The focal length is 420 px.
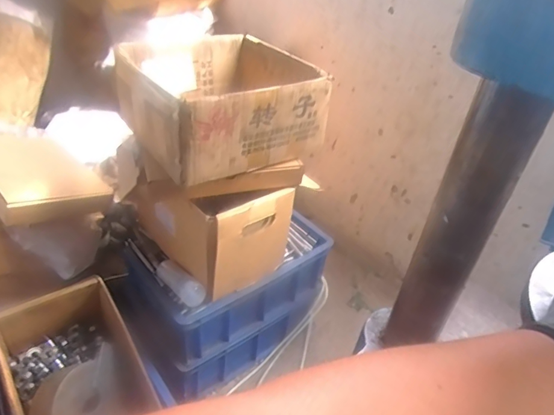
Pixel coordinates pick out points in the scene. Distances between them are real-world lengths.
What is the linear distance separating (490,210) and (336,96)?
0.857 meters

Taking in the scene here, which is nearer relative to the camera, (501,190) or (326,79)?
(501,190)

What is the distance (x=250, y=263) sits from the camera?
2.603 feet

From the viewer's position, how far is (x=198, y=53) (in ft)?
2.687

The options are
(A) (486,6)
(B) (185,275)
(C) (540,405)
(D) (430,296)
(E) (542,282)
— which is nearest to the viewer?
(C) (540,405)

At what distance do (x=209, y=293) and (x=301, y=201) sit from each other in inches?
27.40

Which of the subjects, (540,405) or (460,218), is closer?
(540,405)

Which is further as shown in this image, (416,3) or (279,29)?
(279,29)

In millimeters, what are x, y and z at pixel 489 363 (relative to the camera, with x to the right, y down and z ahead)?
(121, 89, 241)

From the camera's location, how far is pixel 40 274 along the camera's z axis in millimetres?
781

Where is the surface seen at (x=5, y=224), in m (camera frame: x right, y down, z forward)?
(-0.453, 0.028, 0.702)

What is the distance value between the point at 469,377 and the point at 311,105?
1.751 feet

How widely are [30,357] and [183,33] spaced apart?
1041 mm

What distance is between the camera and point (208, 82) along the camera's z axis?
0.871 meters

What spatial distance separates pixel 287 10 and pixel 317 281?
791 millimetres

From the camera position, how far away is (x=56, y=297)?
29.14 inches

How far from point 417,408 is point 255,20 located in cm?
128.7

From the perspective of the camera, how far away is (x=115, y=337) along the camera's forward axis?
836 mm

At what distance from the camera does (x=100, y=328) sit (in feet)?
2.830

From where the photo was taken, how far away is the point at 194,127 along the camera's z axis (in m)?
0.582

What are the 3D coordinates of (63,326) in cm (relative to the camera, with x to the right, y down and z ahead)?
(-41.0, 22.9, 80.9)

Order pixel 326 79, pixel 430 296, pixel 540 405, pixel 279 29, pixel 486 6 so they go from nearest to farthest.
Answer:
pixel 540 405, pixel 486 6, pixel 430 296, pixel 326 79, pixel 279 29

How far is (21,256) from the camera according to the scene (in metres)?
0.764
